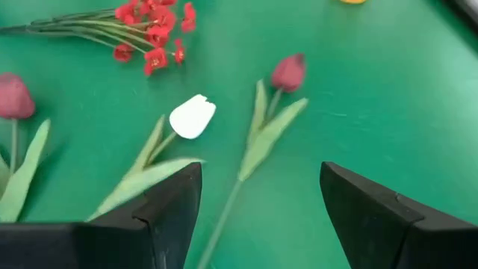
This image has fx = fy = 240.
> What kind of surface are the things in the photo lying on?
A flat green surface
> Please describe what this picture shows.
Two dark jaws are held over a white tulip, two red tulips and a bunch of small red flowers.
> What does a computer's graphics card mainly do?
Produces images for the display
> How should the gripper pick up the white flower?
Grip it gently by the stem so the petals aren't crushed.
> Planning a pinch grasp on the dark bud at pixel [288, 72]: how wide is it? Roughly is fine. Write numbers in words.
Three centimetres.
